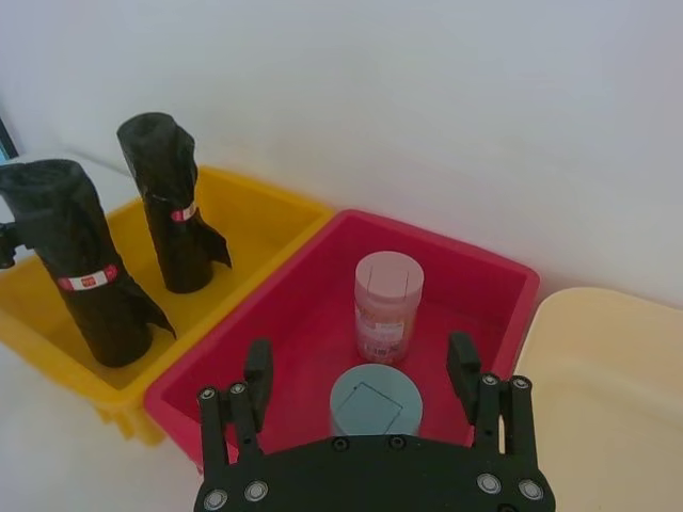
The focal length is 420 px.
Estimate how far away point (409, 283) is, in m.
0.295
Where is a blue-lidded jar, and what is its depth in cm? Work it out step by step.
Pixel: (377, 403)
Opposite edges: (330, 400), (420, 399)
Size in the image = sqrt((420 - 330)^2 + (400 - 399)^2) = 90 px
True size: about 4.8 cm
Distance from the camera = focal length * true size / size in the image = 420 * 4.8 / 90 = 22.4 cm
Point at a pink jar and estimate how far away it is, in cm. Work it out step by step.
Pixel: (386, 303)
Opposite edges: (355, 304), (417, 309)
Size in the image = sqrt((417 - 355)^2 + (309 - 304)^2) = 62 px
True size: about 4.5 cm
Distance from the camera = focal length * true size / size in the image = 420 * 4.5 / 62 = 30.5 cm
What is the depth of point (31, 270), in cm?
32.8
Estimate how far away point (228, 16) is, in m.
0.360
